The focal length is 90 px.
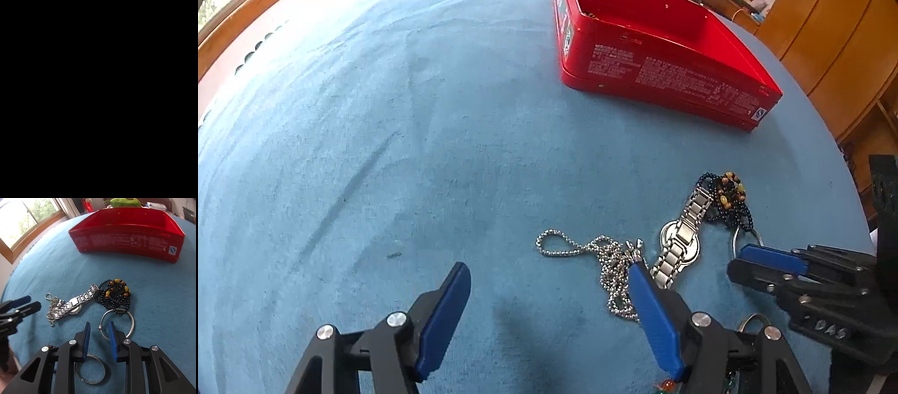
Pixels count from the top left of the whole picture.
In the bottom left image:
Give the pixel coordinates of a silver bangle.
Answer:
[132,320]

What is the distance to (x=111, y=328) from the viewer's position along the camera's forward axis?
0.10 meters

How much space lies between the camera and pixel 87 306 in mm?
148

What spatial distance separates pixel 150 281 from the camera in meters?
0.13

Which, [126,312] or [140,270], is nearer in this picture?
[126,312]

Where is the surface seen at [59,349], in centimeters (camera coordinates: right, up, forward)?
(-3.4, -4.6, 6.6)

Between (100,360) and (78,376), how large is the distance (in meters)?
0.05

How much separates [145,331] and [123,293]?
0.206ft

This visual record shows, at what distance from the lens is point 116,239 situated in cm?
15.4

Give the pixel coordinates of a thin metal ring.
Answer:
(104, 369)

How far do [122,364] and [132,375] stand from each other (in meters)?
0.07

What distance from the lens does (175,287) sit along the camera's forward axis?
0.373 ft

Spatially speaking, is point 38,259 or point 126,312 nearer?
point 126,312

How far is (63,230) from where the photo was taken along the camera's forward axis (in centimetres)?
43.0

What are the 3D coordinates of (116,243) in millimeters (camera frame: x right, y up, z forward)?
(37, 106, 162)

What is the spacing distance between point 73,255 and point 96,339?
212mm

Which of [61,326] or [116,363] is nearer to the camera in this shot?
[116,363]

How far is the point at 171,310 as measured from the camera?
103mm

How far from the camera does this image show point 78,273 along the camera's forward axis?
188mm
